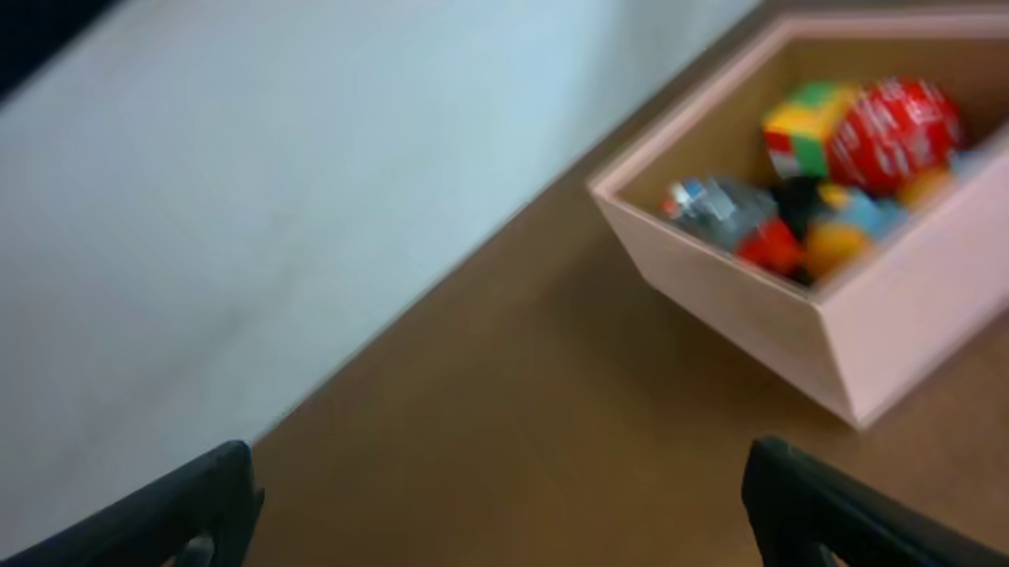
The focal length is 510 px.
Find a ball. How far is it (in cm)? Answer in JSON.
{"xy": [899, 134], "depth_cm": 29.2}
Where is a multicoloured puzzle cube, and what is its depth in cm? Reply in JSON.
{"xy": [800, 125], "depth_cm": 35.8}
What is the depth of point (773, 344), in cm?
27.4
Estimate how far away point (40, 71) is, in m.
0.429
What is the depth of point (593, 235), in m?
0.512
